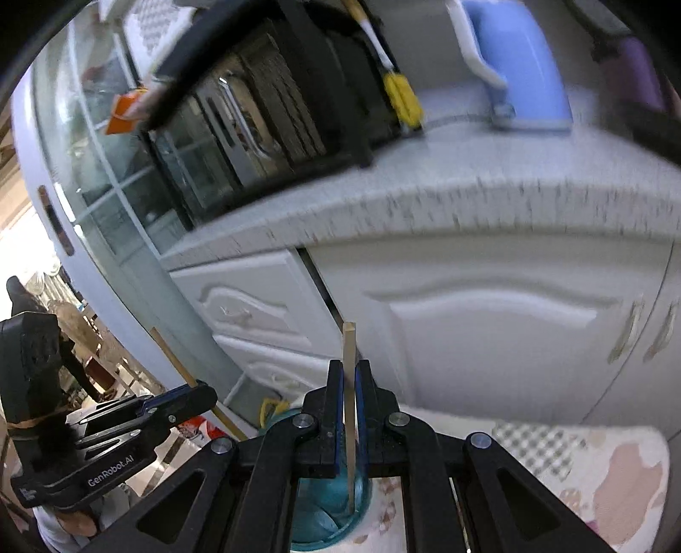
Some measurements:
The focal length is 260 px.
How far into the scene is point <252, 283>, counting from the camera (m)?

~0.389 metres

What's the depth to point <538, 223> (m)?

~0.154 metres

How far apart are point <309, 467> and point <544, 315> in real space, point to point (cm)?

~28.2 centimetres

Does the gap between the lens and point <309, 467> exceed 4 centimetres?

yes

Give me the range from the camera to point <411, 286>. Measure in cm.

~28.9 centimetres

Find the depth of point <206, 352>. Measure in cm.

~68.7 centimetres

